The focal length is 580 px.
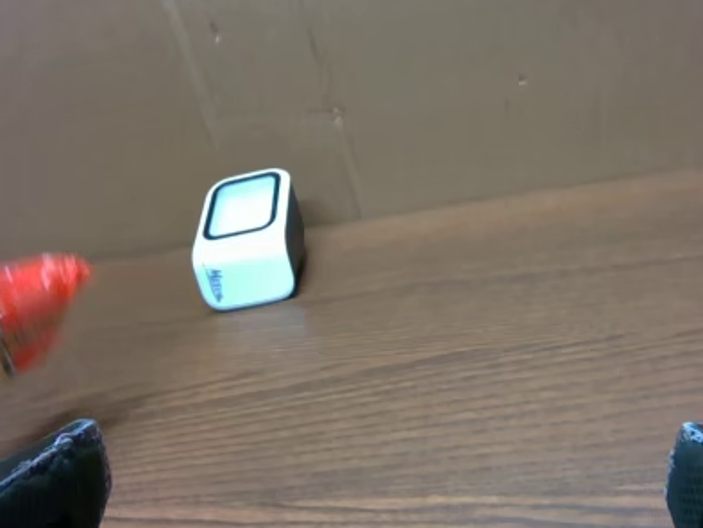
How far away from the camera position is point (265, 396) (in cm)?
42.8

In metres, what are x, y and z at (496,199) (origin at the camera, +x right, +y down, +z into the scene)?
(0.157, -0.070, 0.618)

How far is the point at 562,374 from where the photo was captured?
363 millimetres

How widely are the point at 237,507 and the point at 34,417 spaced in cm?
23.5

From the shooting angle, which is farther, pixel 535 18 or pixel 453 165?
pixel 453 165

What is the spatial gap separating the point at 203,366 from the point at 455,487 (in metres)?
0.249

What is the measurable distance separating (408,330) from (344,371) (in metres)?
0.061

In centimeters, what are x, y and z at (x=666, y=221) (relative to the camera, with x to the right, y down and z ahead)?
(27.5, -3.7, 49.0)

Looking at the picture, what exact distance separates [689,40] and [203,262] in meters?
0.494

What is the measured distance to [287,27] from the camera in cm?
58.6

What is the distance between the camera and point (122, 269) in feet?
2.373

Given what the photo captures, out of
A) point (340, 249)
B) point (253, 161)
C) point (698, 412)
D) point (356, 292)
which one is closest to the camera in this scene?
point (698, 412)

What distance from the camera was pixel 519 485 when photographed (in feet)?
0.988

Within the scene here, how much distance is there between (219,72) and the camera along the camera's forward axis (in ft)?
2.047

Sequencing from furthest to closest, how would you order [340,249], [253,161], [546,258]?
[253,161] → [340,249] → [546,258]

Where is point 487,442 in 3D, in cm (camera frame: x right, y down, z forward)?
(7.8, 10.2, 33.2)

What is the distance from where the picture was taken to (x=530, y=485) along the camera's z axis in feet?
0.982

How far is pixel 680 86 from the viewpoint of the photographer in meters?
0.533

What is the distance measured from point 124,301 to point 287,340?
0.804ft

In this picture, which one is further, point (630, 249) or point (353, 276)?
point (353, 276)

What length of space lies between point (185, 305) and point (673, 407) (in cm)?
44.5

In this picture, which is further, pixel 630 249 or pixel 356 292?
pixel 356 292

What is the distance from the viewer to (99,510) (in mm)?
99
